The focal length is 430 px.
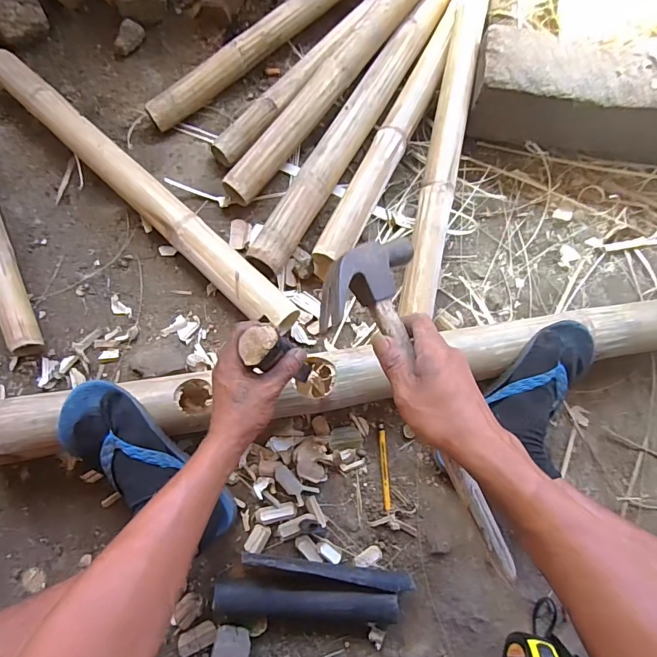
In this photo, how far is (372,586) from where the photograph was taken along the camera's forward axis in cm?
53.4

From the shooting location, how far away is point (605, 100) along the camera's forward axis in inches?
26.80

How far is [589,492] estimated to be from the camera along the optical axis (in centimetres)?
67.0

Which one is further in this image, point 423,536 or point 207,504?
point 423,536

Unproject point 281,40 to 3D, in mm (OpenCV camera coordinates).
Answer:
(-83, -483, 756)

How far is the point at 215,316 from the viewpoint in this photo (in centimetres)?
62.8

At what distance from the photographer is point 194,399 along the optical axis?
583 mm

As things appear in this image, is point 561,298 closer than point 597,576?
No

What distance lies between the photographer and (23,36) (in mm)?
749

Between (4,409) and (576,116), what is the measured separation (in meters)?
0.903

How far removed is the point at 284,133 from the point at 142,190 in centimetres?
22.8

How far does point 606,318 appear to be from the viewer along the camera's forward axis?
2.045 feet

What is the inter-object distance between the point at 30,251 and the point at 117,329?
0.207 meters

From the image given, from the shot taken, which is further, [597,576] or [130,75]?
[130,75]

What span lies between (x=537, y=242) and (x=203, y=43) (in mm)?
688

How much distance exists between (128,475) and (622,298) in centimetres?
78.4

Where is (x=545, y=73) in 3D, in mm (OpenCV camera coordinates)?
(314, -369, 674)

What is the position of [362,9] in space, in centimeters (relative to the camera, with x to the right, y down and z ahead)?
(5.2, -52.1, 74.6)

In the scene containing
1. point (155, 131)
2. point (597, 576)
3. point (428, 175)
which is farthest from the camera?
point (155, 131)

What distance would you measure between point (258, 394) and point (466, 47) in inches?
25.33

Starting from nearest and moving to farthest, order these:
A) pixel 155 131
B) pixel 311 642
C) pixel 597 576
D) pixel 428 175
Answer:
pixel 597 576, pixel 311 642, pixel 428 175, pixel 155 131

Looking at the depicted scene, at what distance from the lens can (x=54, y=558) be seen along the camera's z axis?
1.805ft

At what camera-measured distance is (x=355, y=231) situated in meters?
0.638
